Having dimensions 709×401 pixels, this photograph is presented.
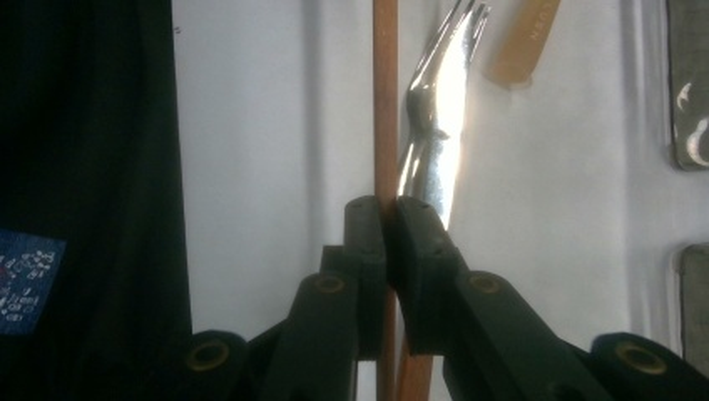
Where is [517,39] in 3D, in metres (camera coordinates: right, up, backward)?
(0.075, 0.074, -0.165)

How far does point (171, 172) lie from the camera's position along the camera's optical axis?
16.8cm

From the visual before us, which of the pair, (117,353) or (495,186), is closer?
(495,186)

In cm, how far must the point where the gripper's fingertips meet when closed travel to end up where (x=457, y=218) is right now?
7.6

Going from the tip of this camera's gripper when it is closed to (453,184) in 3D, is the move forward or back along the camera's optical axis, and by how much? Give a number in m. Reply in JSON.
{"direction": "forward", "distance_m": 0.063}

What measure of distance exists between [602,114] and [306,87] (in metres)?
0.149

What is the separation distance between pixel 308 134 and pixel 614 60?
0.159 metres

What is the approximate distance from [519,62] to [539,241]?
0.086m

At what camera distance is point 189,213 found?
0.165 metres

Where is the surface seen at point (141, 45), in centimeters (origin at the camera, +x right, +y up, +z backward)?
(-10.3, 7.5, -17.4)

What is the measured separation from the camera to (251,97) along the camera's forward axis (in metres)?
0.167

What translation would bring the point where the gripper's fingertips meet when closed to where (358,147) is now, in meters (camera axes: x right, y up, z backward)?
(-0.007, 0.031, -0.059)

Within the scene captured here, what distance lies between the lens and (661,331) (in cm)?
18.7

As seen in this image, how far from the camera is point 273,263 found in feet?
0.554

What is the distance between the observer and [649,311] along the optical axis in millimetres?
186

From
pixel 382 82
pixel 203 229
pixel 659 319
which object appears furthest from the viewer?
pixel 659 319

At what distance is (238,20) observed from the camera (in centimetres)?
16.6

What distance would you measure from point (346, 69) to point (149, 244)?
0.130 meters

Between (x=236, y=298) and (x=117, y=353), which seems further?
(x=117, y=353)

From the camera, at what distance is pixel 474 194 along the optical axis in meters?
0.177

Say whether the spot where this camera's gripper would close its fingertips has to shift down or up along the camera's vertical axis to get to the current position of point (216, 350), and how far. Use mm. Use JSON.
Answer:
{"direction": "down", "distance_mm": 17}

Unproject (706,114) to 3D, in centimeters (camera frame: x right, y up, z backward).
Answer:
(16.2, 3.9, -16.6)

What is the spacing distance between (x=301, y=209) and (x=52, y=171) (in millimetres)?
134

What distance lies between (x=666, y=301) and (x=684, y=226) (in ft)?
0.132

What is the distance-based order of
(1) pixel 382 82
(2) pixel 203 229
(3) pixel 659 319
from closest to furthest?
(1) pixel 382 82 → (2) pixel 203 229 → (3) pixel 659 319

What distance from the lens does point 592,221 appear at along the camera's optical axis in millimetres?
183
